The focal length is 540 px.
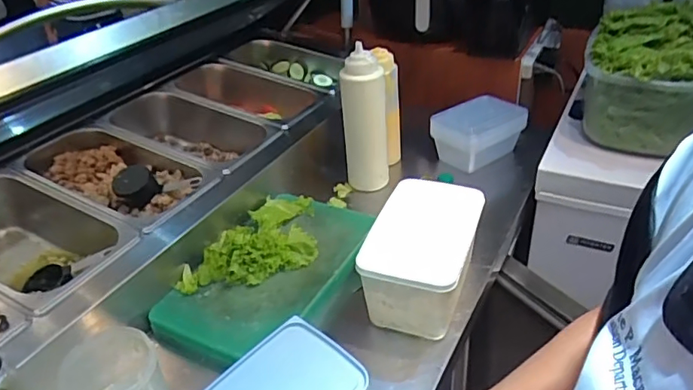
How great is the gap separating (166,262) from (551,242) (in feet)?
2.226

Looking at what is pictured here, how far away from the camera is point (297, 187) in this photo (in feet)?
3.376

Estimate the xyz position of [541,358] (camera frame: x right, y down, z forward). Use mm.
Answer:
(180, 150, 500)

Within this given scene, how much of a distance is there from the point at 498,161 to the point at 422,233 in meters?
0.442

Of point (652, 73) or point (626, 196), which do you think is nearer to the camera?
point (652, 73)

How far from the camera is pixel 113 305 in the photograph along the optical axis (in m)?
0.715

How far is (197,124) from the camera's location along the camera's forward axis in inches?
43.89

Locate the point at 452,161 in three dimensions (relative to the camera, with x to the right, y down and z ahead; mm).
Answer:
(208, -66, 1065)

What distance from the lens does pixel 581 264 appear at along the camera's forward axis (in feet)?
3.263

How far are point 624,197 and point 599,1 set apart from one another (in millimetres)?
776

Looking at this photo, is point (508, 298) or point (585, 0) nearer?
point (508, 298)

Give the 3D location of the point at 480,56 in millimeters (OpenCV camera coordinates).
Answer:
(318, -329, 1289)

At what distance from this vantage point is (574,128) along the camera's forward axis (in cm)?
107.4

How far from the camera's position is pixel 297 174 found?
3.335 feet

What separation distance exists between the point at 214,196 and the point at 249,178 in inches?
2.86

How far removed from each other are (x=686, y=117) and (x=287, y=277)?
70.6cm

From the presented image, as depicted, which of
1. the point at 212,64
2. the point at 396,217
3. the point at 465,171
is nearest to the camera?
the point at 396,217

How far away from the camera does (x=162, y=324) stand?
741mm

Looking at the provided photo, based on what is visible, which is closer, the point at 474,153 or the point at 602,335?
the point at 602,335

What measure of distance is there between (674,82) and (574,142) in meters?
0.204

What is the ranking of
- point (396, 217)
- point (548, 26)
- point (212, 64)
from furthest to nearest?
point (548, 26)
point (212, 64)
point (396, 217)

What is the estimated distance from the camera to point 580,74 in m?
1.298

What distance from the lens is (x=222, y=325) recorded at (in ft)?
2.361
